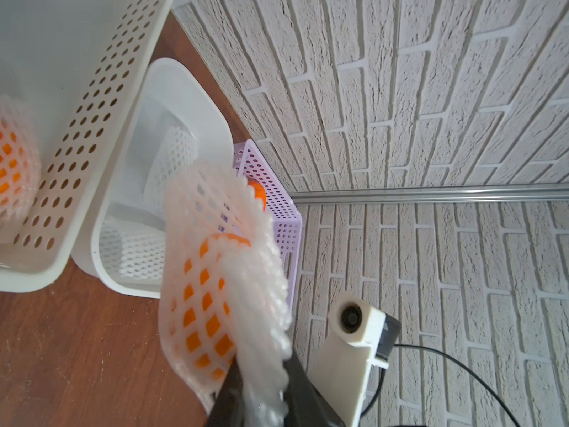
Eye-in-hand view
From the camera's point of view, which is nearer: pixel [341, 201] or pixel [147, 147]?
A: pixel [341, 201]
B: pixel [147, 147]
Answer: B
Quick one: depth of pixel [333, 181]?
A: 18.1 inches
B: 29.5 inches
Answer: B
What's the depth to pixel [15, 76]?
A: 7.3 inches
B: 4.3 inches
Answer: A
Estimate the true distance between pixel [506, 410] and pixel [15, 76].
A: 35.5 inches
B: 21.9 inches
C: 13.5 inches
Answer: A
what is distance of pixel [245, 118] to the camera
A: 21.6 inches
B: 10.8 inches
C: 86.1 inches
D: 43.1 inches
Answer: A
